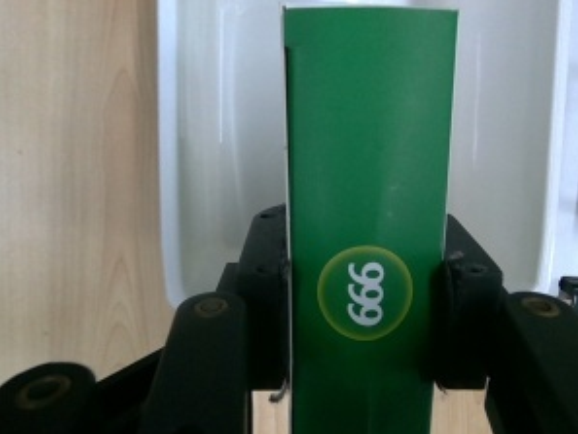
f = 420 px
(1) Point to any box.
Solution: 370,180
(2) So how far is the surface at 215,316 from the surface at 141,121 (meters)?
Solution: Close to 0.251 metres.
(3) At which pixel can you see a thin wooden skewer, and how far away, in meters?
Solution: This image doesn't seem to have a thin wooden skewer in it.
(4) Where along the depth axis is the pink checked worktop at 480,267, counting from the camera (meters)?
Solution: I can't find the pink checked worktop in this picture.
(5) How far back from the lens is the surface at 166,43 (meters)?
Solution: Approximately 0.169 metres.
